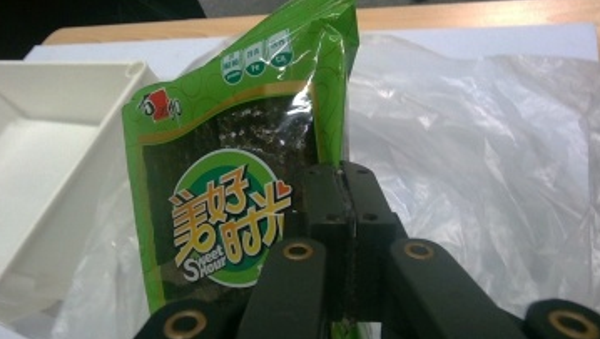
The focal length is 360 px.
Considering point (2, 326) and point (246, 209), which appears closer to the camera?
point (246, 209)

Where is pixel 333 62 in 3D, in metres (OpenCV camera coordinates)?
(0.011, -0.033, 0.114)

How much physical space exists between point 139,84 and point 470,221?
0.843ft

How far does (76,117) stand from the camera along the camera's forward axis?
1.358 ft

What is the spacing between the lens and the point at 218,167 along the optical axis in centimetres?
13.5

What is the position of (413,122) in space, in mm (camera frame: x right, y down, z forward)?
(69, -28, 219)

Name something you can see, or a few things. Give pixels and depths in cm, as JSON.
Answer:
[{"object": "packet", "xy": [236, 172], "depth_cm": 13.0}]

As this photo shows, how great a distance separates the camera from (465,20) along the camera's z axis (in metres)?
0.343

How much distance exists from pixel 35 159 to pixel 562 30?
53.1 cm

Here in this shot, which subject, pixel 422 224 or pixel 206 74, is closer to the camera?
pixel 206 74

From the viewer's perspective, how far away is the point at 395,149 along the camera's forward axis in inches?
10.38

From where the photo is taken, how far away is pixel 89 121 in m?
0.406

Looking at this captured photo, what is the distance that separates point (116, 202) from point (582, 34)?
0.394m

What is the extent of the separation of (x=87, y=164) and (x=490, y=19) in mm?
362

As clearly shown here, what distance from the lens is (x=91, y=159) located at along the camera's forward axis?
0.843 feet

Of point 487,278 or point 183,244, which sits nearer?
point 183,244

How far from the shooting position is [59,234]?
0.245 m

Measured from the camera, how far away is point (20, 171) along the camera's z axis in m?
0.402
